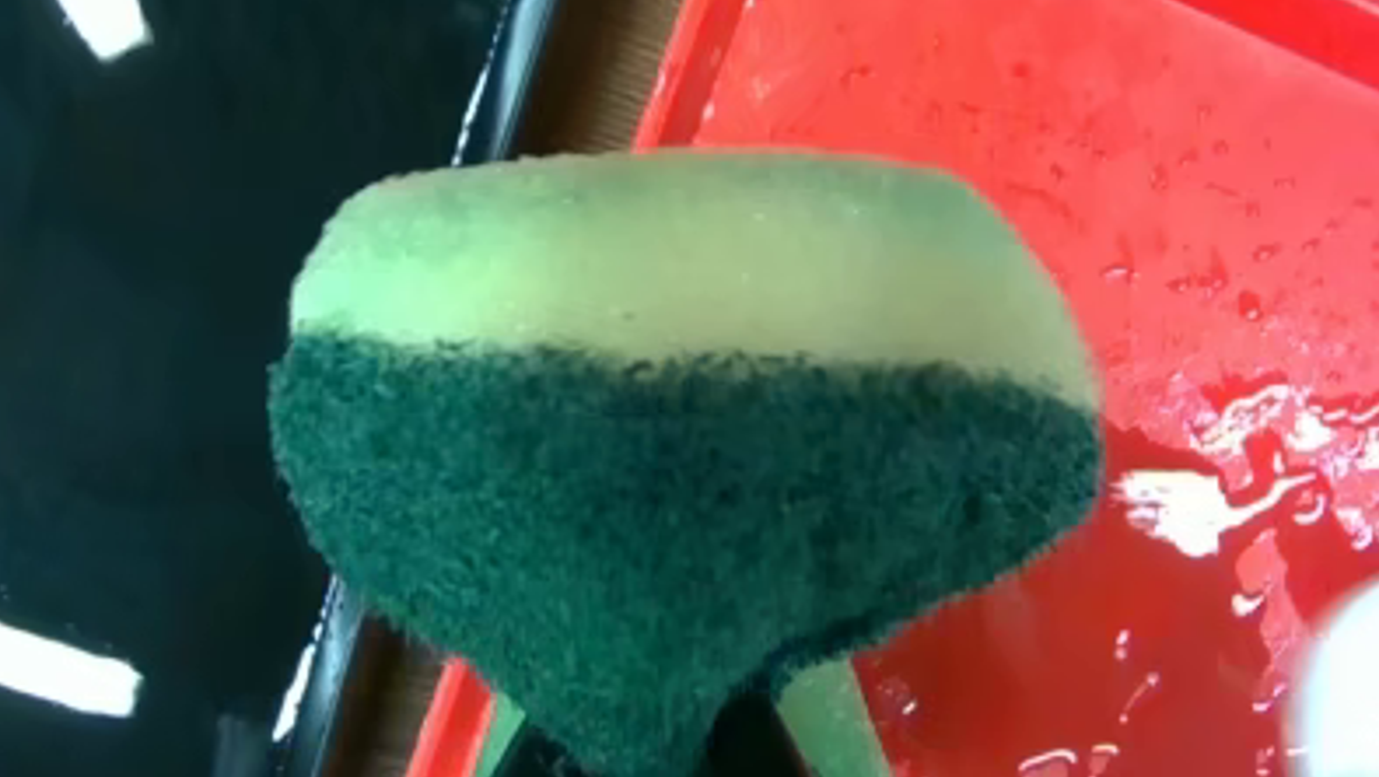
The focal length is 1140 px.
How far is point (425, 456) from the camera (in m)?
0.07
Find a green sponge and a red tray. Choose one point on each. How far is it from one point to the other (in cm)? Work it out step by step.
Green sponge: pixel (684, 383), depth: about 7.1 cm
Red tray: pixel (1370, 232), depth: about 25.5 cm
Offset across the image: about 16.1 cm
Depth offset = 25.5 - 7.1 = 18.4 cm
Straight-line distance = sqrt(offset across the image^2 + depth offset^2) = sqrt(16.1^2 + 18.4^2) = 24.4 cm
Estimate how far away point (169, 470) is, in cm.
23.3
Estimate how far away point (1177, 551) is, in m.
0.27
